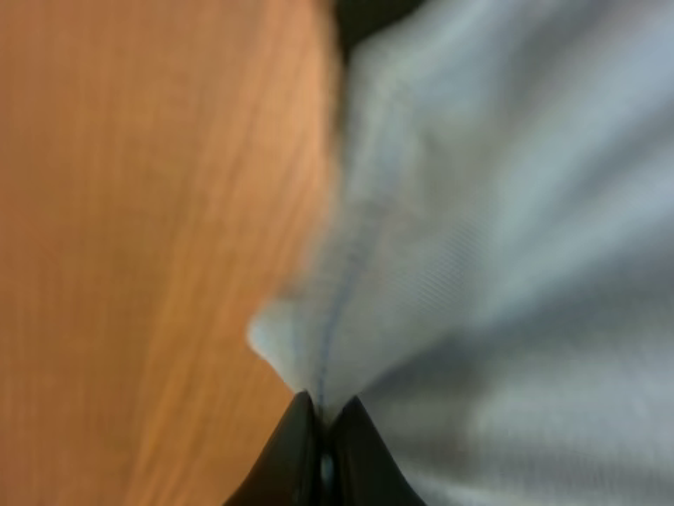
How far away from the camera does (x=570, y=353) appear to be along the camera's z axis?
0.145m

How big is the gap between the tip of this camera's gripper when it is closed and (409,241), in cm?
7.3

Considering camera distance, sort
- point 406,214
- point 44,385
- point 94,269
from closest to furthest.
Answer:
1. point 406,214
2. point 94,269
3. point 44,385

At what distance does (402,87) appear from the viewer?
0.450ft

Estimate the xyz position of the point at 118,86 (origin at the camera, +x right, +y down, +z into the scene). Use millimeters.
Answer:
(-83, -63, 169)

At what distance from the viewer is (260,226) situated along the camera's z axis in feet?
0.558

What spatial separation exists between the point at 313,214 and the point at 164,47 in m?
0.080

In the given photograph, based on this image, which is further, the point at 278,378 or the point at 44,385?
the point at 44,385

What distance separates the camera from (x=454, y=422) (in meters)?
0.165

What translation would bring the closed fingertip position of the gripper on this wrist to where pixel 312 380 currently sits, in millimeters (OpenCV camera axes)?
(-7, 15, 84)

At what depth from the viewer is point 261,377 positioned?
191mm

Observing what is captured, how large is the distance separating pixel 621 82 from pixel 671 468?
118 mm

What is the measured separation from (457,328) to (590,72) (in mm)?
84

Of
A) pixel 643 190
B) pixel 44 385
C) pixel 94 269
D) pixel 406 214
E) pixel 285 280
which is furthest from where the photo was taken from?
pixel 44 385

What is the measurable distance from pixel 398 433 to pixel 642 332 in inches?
3.51

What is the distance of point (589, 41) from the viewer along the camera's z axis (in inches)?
4.60

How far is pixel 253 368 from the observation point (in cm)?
19.1

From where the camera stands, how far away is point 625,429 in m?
0.146

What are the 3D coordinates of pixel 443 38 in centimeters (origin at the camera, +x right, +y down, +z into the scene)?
(3.0, -6.0, 12.9)

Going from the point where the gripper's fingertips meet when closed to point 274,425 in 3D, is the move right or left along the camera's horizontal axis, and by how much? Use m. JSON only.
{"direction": "left", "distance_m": 0.025}

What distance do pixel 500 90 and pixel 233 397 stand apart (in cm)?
15.9

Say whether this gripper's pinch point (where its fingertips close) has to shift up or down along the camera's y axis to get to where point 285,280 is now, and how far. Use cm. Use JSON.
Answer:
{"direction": "up", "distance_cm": 2.4}

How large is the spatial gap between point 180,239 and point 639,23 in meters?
0.163

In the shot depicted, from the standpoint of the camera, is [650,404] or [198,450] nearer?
[650,404]

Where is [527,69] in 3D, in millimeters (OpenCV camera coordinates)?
(52, -50, 124)

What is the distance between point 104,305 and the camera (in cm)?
20.5

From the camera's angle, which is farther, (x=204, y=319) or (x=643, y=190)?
(x=204, y=319)
